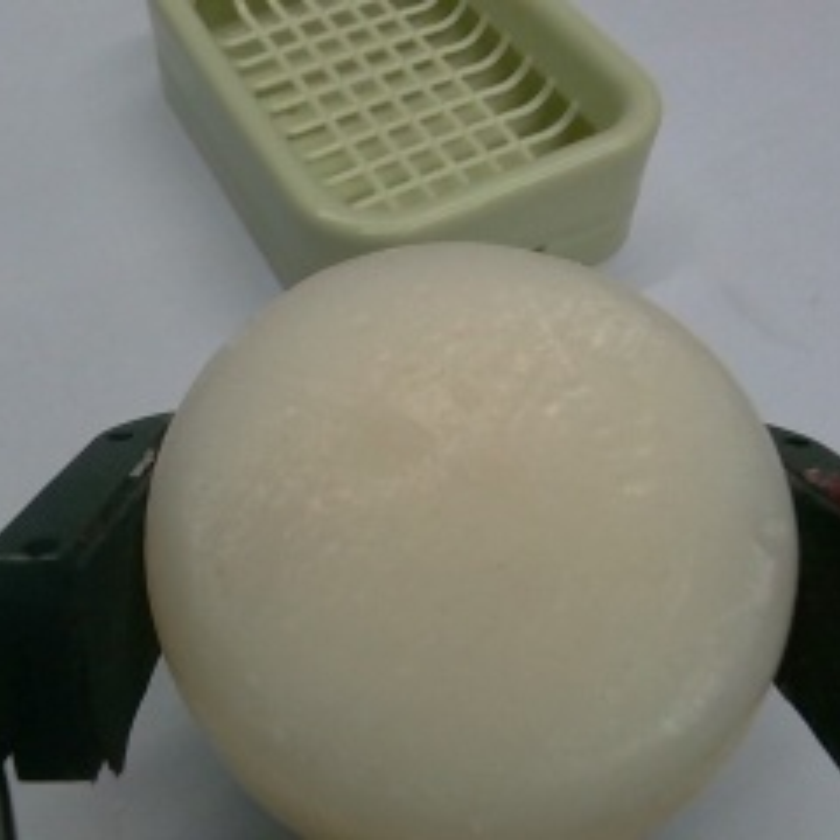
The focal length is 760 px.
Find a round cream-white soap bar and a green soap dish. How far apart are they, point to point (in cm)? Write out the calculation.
Round cream-white soap bar: at (470, 516), depth ≈ 6.6 cm
Green soap dish: at (400, 120), depth ≈ 17.9 cm
Offset in the image plane ≈ 7.9 cm
Depth offset = 17.9 - 6.6 = 11.3 cm
Straight-line distance = sqrt(offset in the image plane^2 + depth offset^2) = sqrt(7.9^2 + 11.3^2) = 13.8 cm
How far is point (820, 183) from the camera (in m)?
0.193
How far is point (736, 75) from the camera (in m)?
0.215
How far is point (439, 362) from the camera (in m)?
0.071
